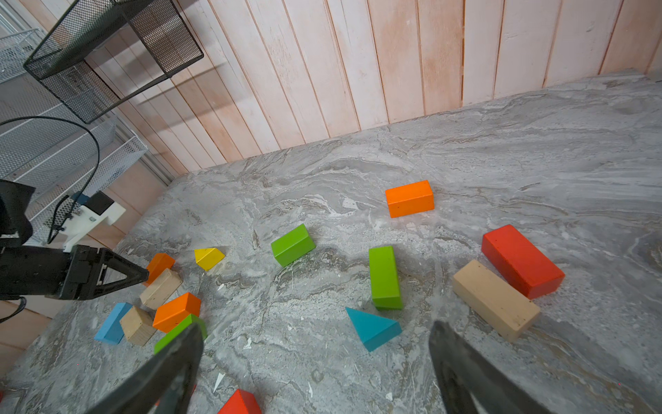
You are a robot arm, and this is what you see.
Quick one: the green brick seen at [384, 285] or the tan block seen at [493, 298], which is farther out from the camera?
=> the green brick
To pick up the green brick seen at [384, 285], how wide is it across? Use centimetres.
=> 2.9cm
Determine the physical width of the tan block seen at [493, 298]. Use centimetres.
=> 3.7cm
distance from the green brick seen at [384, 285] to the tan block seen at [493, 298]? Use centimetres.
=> 9.6cm
